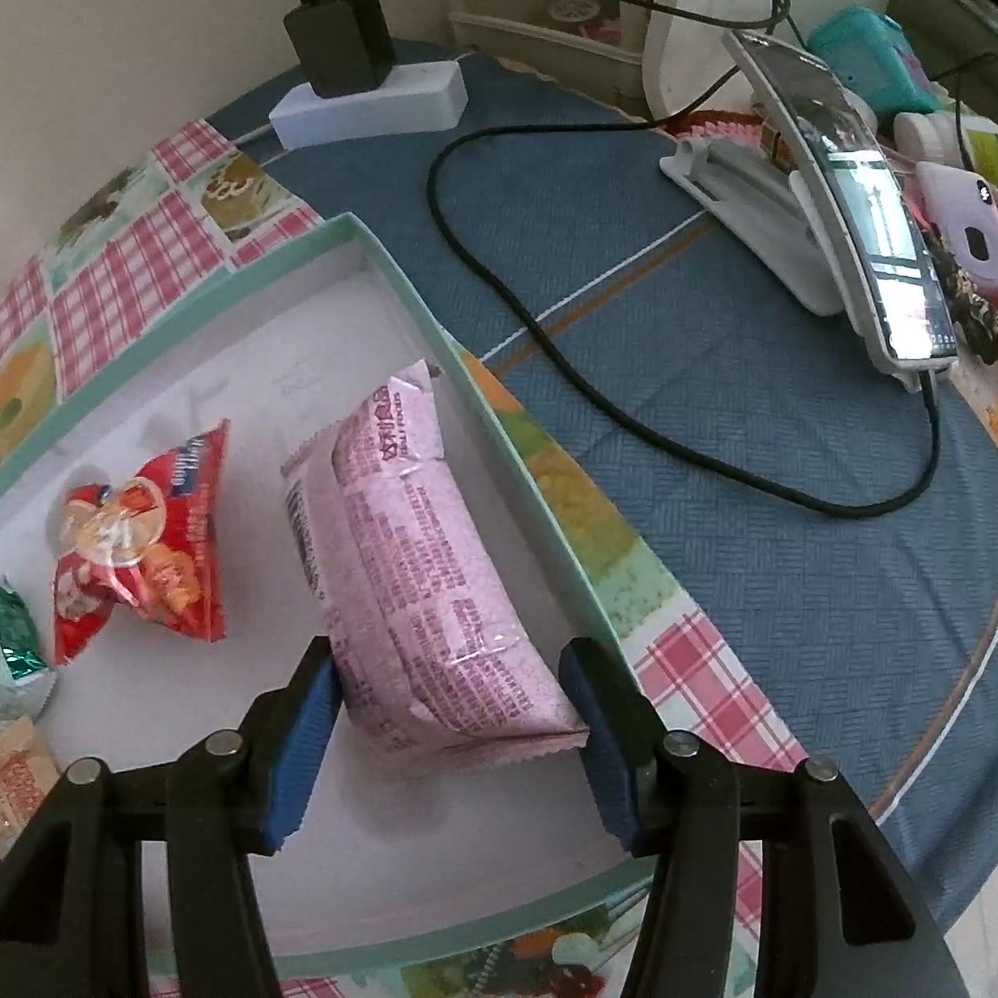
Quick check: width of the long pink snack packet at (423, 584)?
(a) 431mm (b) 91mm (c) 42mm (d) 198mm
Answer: c
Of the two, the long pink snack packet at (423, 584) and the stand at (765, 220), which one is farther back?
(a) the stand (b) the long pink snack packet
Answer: a
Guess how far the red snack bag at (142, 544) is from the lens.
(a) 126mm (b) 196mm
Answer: a
